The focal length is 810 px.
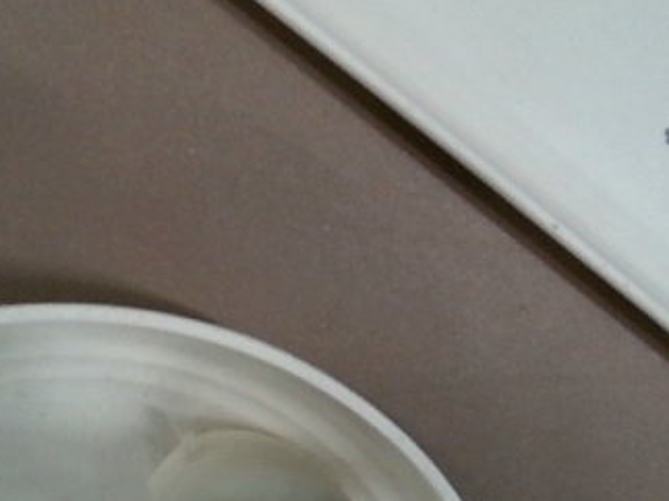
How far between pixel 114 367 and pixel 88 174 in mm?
40

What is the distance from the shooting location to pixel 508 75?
0.182 metres

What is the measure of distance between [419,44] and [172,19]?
0.052 metres

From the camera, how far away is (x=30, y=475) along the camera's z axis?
0.525ft

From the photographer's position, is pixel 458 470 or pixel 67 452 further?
pixel 458 470

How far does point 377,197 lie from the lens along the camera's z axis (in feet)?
0.591

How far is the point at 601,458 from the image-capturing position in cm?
20.1

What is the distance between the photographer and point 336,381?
0.597 feet

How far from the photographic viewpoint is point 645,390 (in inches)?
7.95

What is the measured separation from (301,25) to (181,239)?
51 mm

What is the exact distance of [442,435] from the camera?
189mm

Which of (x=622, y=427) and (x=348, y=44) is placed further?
(x=622, y=427)

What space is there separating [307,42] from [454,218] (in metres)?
0.051

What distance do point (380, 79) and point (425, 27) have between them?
1.5 cm

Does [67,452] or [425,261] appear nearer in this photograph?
[67,452]

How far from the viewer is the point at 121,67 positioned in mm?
164

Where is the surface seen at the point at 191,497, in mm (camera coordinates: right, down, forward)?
(-29, 51, 160)

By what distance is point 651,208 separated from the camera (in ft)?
0.640

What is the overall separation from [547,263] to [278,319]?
6.5cm

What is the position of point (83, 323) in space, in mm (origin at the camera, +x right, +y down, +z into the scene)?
(-49, 14, 154)

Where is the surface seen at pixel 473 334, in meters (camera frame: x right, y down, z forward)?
(0.032, 0.020, 0.189)
